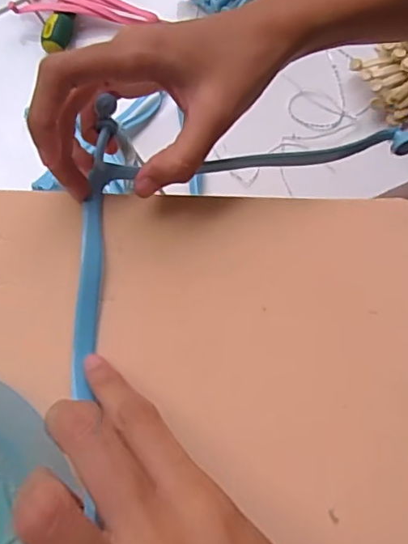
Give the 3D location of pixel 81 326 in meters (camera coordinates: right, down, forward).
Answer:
(-0.056, 0.024, 0.250)

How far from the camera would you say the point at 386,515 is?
255 mm

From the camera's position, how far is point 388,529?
255 mm

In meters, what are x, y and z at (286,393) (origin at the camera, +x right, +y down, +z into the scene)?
(0.035, 0.051, 0.261)

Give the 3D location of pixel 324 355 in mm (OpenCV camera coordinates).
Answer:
(53, 36, 266)

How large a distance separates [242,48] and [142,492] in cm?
18.0

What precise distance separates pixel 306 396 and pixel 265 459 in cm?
3.2

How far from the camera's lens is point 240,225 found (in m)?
0.270

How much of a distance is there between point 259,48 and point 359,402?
16.4cm

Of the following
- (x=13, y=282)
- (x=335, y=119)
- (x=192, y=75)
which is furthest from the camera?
(x=335, y=119)

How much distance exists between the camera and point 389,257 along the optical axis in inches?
10.61

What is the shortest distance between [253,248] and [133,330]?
0.069m

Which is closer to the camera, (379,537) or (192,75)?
(192,75)

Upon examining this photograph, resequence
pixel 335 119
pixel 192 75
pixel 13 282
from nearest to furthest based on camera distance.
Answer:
1. pixel 192 75
2. pixel 13 282
3. pixel 335 119

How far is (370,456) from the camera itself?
260 millimetres

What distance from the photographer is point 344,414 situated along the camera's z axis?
0.859ft

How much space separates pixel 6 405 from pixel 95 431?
6.4 cm

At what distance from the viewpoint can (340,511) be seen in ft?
0.828

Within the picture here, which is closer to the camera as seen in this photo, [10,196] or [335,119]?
[10,196]

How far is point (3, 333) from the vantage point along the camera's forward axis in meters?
0.246

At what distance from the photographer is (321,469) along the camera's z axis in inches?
10.09

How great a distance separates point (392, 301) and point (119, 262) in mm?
127

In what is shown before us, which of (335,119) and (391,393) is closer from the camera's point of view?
(391,393)
